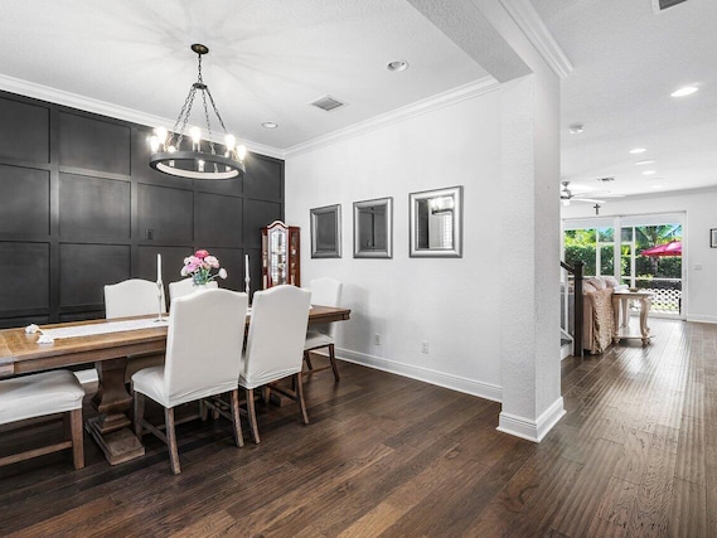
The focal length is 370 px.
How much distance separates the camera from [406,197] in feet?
12.8

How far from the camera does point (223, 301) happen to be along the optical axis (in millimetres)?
2198

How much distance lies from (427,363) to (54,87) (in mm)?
4385

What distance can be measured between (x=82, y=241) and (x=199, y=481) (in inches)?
111

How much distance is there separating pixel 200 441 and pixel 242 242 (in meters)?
2.90

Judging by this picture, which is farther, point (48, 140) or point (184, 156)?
point (48, 140)

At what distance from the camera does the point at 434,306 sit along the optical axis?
369 centimetres

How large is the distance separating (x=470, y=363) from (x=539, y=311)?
3.38 feet

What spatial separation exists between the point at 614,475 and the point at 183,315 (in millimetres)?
2594

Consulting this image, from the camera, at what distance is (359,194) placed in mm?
4363

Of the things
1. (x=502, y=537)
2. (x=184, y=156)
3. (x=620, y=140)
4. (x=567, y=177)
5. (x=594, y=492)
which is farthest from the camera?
(x=567, y=177)

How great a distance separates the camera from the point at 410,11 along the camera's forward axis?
2336 millimetres

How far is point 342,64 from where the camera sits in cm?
297

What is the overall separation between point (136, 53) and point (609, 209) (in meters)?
10.1

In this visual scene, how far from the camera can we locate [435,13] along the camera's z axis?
1880mm

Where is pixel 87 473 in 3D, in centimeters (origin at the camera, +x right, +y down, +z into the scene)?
(-157, 118, 208)

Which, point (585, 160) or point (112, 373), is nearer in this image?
point (112, 373)

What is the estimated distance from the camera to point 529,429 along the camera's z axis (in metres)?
2.56

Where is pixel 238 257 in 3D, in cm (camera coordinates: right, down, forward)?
(-160, -15, 486)

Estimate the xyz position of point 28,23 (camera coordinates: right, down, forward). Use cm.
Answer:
(-221, -164, 240)

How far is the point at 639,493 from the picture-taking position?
6.56 ft

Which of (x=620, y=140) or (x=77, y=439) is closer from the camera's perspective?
(x=77, y=439)

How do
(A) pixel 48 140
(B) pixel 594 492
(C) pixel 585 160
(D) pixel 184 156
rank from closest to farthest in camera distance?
(B) pixel 594 492
(D) pixel 184 156
(A) pixel 48 140
(C) pixel 585 160
